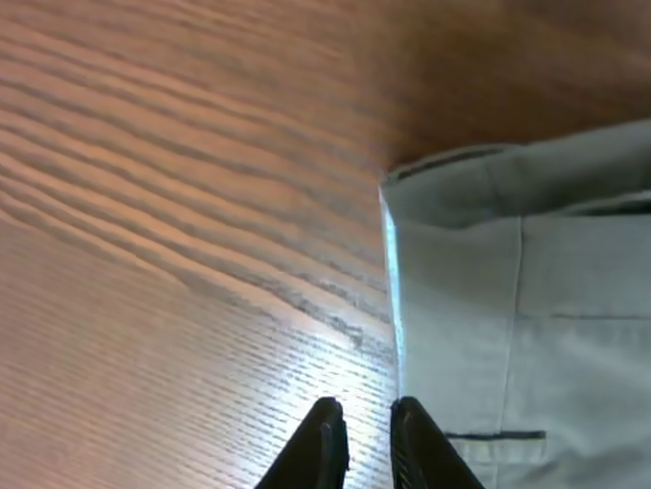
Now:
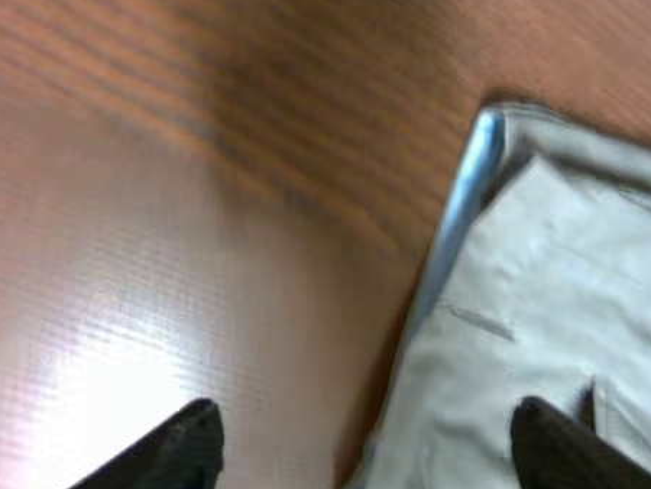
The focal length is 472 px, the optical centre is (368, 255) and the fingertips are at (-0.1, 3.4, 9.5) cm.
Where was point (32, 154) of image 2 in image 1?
[135, 318]
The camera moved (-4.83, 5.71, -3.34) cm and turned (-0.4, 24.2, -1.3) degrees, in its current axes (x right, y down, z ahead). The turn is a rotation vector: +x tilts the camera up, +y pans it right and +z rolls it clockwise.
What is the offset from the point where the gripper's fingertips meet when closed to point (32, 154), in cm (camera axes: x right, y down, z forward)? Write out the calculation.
Same point in image 1: (135, 318)
Lens distortion: small
With the camera's turn undone = (135, 318) rotated by (0.4, -24.2, 1.3) degrees = (-206, 329)
Shift in x = -206 - 32 = -238 px
Pixels from centre = -206 - 368 = -574 px
Depth = (focal length * move right - pixels from centre * move ahead) / shift = (472 * (-4.83) - (-574) * (-3.34)) / (-238) = (-2279.76 - 1917.16) / (-238) = -4196.92 / (-238) = 17.6 cm
Right of the camera: about -12.7 cm
Down from the camera: about -3.8 cm
From the fingertips = (right, down, depth) - fingertips = (-12.7, -3.8, 17.6) - (-0.1, 3.4, 9.5) = (-12.6, -7.2, 8.1) cm
Would the fingertips close on that exact spot? no
